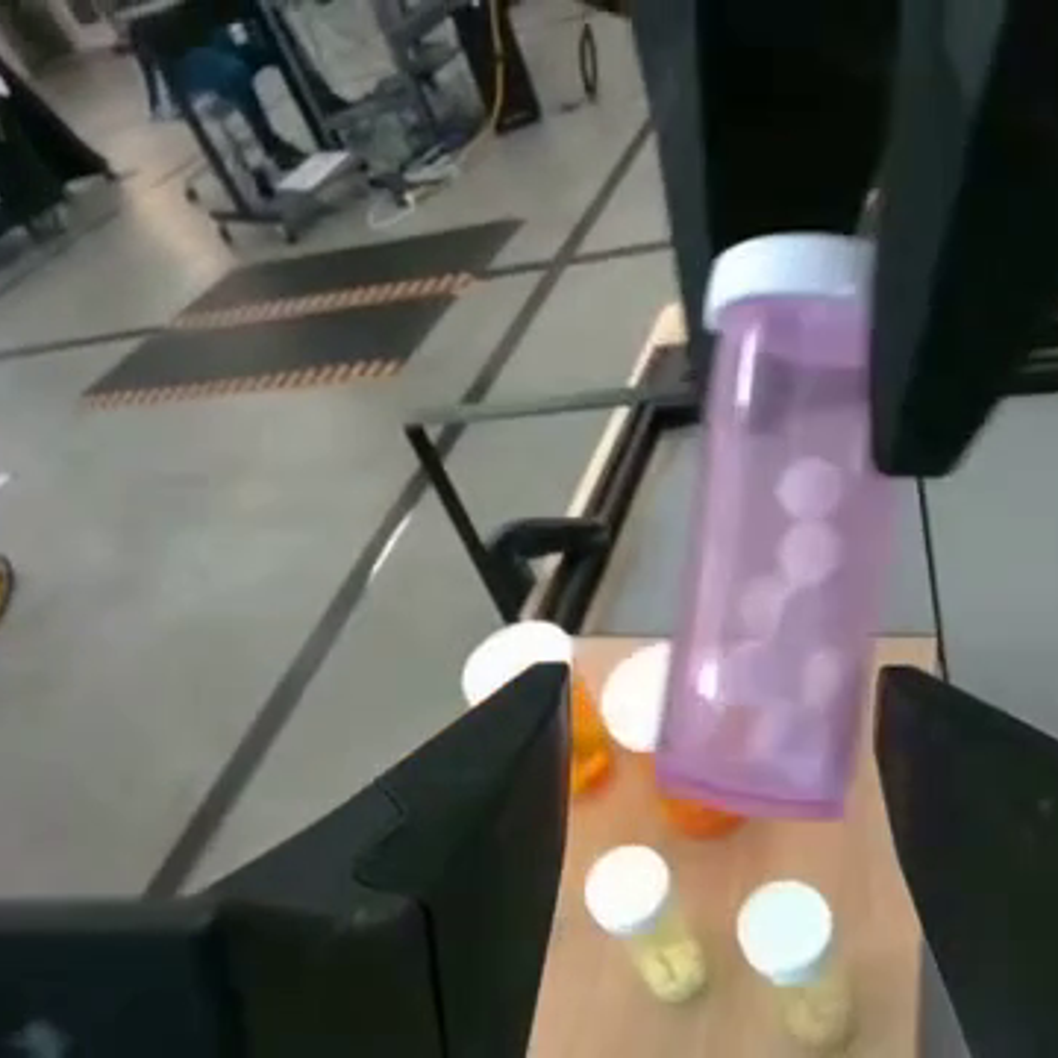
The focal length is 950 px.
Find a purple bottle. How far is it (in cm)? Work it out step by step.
Location: (771, 650)
Endpoints: (755, 812), (817, 236)
Span in the image = √((817 − 755)² + (812 − 236)²) = 579 px
Physical span ≈ 6.2 cm
Distance from the camera = focal length × physical span / span in the image = 950 × 6.2 / 579 = 10.2 cm
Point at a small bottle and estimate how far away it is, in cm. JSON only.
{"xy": [627, 880], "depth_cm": 28.7}
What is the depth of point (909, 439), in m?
0.100
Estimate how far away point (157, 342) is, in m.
3.411
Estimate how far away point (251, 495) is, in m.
2.429
